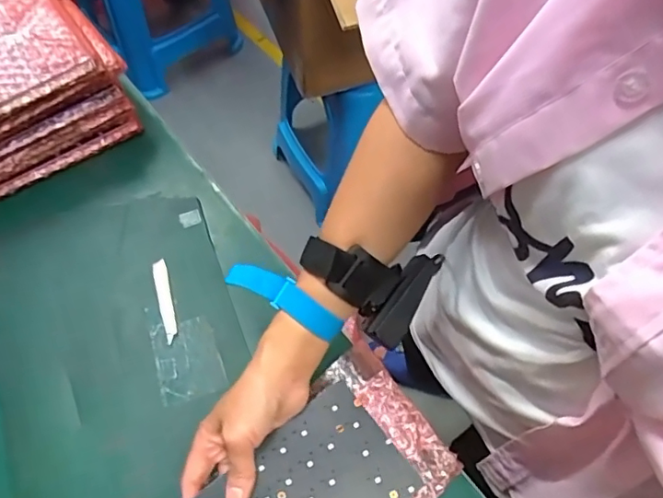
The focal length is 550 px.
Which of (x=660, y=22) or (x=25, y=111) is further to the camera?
(x=25, y=111)

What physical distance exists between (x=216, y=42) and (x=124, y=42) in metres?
0.30

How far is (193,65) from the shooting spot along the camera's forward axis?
1.64m

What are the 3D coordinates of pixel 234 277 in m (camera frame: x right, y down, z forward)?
(-0.071, 0.021, 0.395)

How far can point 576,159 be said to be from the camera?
225mm

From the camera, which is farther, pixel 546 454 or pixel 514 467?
pixel 514 467

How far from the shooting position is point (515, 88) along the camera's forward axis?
22.8cm

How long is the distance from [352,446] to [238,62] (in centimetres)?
157.9

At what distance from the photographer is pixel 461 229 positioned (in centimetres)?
43.2

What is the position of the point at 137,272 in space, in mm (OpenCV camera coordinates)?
(-178, 22, 496)

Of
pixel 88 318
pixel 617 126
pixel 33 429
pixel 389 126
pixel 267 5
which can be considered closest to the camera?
pixel 617 126

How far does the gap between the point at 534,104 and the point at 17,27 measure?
0.47 metres

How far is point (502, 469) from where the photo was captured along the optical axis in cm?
47.6

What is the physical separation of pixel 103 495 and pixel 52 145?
331mm

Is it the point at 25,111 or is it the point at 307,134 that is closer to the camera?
the point at 25,111

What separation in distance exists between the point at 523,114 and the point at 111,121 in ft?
1.46

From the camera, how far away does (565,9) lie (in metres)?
0.20

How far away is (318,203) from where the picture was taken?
150.9cm

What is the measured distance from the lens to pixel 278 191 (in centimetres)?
146.2

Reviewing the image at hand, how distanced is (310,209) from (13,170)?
991mm

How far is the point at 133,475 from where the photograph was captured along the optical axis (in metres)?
0.40

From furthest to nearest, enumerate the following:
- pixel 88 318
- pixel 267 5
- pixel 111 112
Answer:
pixel 267 5 > pixel 111 112 > pixel 88 318

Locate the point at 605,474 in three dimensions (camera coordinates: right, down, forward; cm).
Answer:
(16.7, 13.8, 33.8)
